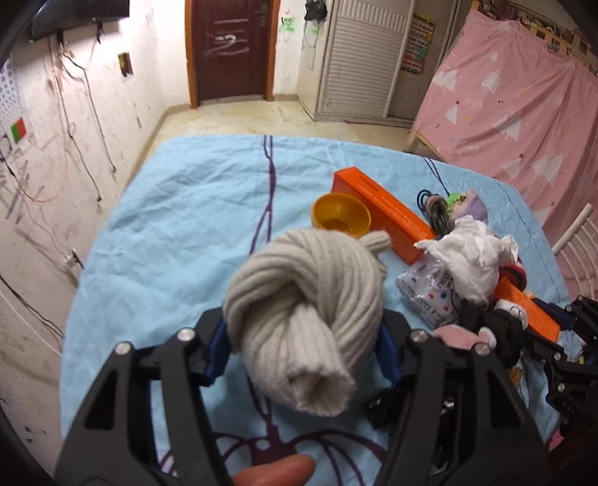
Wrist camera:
does the camera sit more than 1.8 in from the beige knitted roll near (x=299, y=299)
[A] Yes [B] No
=> [A]
does the camera sit more than 10 in from the blue bedsheet near (x=179, y=224)
[A] Yes [B] No
=> [B]
does the camera sit more than 10 in from the orange cup near (x=342, y=219)
[A] Yes [B] No
=> [B]
does the camera sit more than 2 in from the point at (x=450, y=292)
[A] Yes [B] No
=> [A]
